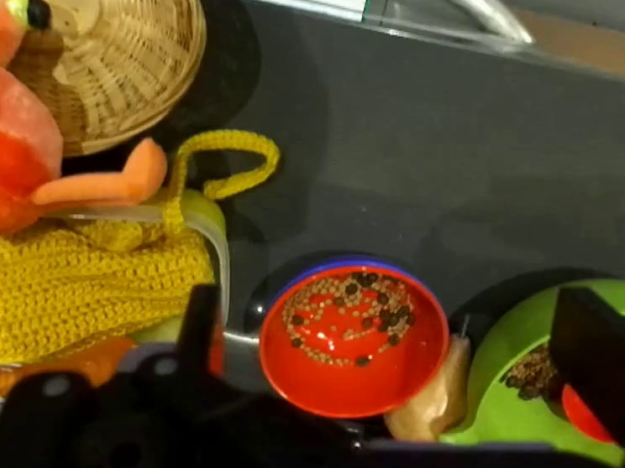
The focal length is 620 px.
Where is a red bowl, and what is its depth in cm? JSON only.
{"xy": [348, 369], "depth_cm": 51.4}
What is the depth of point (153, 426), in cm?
11.2
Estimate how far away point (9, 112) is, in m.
0.36
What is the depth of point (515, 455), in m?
0.10
